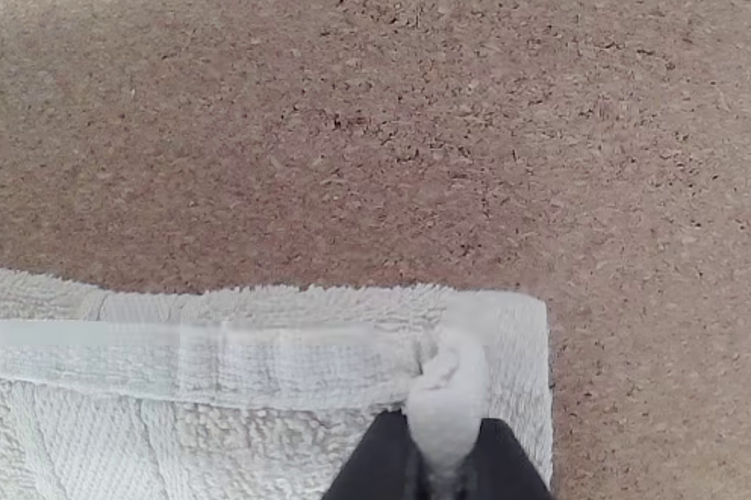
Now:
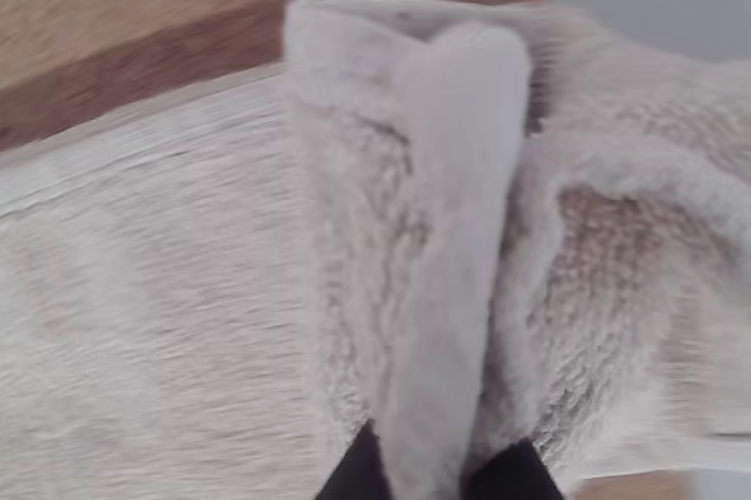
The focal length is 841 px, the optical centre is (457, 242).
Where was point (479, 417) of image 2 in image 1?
moved
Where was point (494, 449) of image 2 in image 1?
on the gripper
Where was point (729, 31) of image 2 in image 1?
out of view
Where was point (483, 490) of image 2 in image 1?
on the gripper
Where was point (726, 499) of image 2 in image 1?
out of view
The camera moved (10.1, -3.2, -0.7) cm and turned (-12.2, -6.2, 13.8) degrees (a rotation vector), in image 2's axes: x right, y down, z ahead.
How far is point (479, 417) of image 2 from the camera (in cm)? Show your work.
Same point in image 1: it moved, so can't triangulate
Depth ≈ 8.9 cm
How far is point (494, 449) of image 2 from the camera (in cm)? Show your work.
Same point in image 1: it moves with the camera, so can't triangulate
Depth ≈ 8.0 cm
